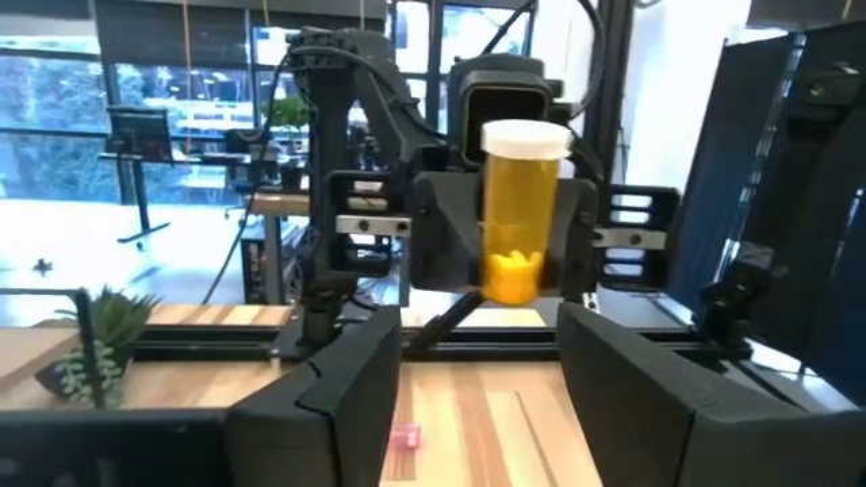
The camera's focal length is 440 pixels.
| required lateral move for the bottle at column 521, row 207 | Right |
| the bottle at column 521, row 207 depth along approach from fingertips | 3.9cm |
